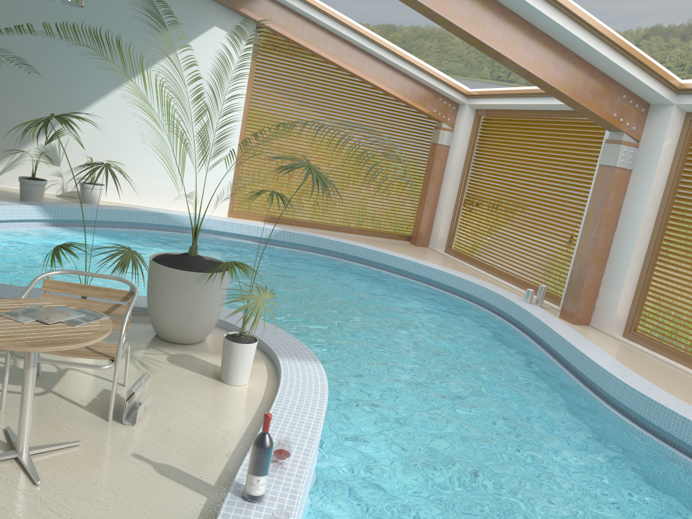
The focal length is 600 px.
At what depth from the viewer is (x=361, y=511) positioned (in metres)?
3.53

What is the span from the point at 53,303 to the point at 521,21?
236 inches

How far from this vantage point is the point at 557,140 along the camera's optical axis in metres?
10.2

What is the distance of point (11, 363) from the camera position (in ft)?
13.0

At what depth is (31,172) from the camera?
10.4 m

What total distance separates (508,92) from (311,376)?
25.7 feet

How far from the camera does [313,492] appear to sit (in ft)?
11.9

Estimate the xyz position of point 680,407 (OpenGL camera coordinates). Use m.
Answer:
(3.02, -1.34, -5.42)

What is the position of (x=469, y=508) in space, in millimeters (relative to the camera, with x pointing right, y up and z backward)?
(777, -1568, -3774)

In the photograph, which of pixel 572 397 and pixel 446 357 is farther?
pixel 446 357

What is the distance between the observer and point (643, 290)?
7.88 meters

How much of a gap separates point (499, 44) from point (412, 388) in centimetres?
407

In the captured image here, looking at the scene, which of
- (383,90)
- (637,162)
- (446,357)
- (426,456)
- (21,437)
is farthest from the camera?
(383,90)

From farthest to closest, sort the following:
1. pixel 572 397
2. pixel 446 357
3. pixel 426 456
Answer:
pixel 446 357 → pixel 572 397 → pixel 426 456

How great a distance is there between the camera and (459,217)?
12.6 meters

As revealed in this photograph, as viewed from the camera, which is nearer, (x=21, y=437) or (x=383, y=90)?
(x=21, y=437)

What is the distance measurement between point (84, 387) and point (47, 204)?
20.8ft

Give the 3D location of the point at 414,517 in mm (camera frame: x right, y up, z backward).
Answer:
(409, -1537, -3572)

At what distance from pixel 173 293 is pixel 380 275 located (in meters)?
6.05

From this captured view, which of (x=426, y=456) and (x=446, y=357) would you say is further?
(x=446, y=357)

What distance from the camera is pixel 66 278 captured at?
271 inches

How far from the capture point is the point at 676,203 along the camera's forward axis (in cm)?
782

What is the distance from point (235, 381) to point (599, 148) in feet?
24.0
